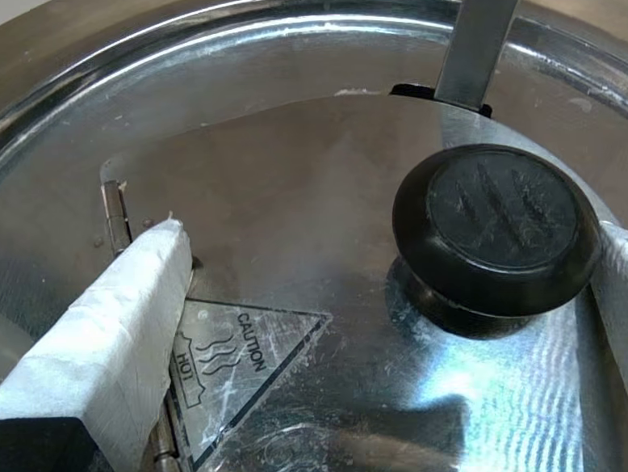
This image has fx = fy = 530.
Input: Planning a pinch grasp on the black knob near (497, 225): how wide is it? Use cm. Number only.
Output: 4.3
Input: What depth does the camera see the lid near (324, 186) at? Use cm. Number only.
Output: 13.6
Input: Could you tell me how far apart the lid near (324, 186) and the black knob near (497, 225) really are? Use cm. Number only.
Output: 4.9
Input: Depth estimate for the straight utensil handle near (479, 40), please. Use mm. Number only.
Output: 138
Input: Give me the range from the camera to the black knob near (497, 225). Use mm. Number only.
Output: 106
